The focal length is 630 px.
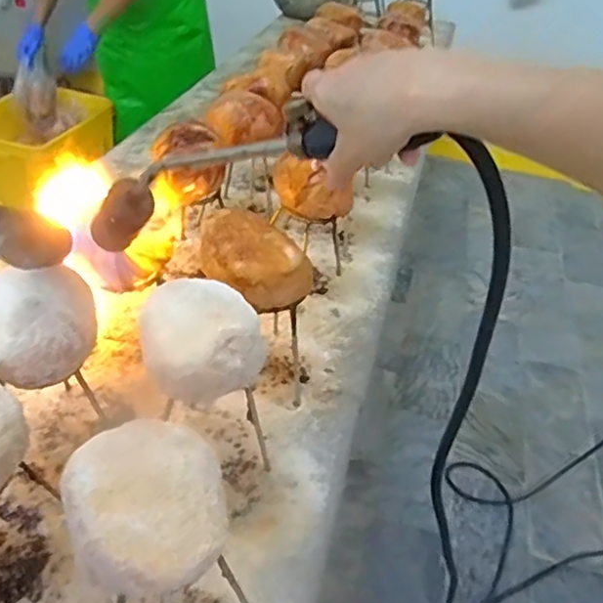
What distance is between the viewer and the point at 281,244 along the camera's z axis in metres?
0.798

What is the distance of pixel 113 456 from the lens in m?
0.465

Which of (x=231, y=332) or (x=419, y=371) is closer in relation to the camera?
(x=231, y=332)

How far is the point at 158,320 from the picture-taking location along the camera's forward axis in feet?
1.952

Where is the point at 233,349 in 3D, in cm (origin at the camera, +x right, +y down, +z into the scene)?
(-6.6, 4.7, 60.1)

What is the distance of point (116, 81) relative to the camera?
248.9 cm

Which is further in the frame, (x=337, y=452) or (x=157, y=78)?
(x=157, y=78)

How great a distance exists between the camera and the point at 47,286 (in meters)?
0.603

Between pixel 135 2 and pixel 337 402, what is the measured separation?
6.600ft

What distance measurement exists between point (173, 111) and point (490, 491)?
153.5 cm

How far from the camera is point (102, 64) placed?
2.470 m

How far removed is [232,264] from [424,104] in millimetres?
462

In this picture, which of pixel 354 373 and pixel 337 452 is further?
pixel 354 373

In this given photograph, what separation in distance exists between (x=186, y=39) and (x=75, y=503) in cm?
227.0

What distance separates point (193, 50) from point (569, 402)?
186.2 cm

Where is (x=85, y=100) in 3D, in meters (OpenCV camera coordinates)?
(-0.863, -0.796, 2.526)

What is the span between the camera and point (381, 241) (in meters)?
1.290

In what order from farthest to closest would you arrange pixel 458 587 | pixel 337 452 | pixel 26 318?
pixel 458 587 → pixel 337 452 → pixel 26 318

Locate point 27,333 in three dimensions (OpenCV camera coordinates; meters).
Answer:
(-0.255, 0.030, 0.572)

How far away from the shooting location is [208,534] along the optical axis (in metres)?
0.453

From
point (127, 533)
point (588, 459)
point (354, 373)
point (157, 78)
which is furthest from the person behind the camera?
point (157, 78)

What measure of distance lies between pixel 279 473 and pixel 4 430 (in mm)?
355

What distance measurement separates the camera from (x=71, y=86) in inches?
100.31
